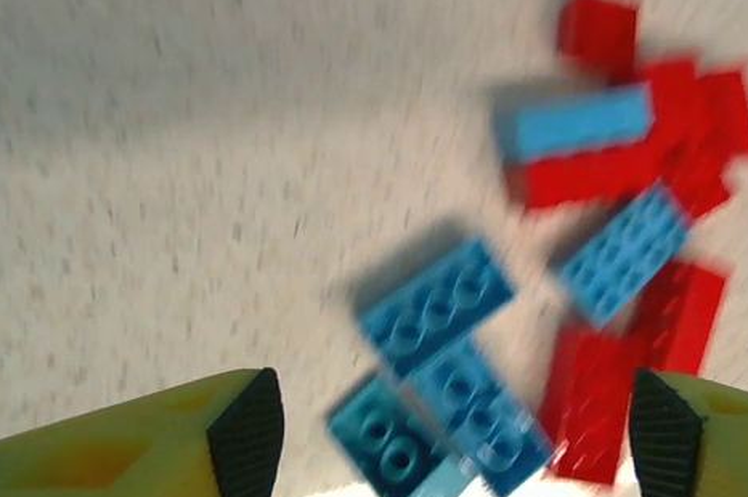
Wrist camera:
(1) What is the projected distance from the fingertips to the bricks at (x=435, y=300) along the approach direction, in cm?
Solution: 14.1 cm.
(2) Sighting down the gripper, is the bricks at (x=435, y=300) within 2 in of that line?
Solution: No.
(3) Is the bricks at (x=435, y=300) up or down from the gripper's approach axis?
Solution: Down.
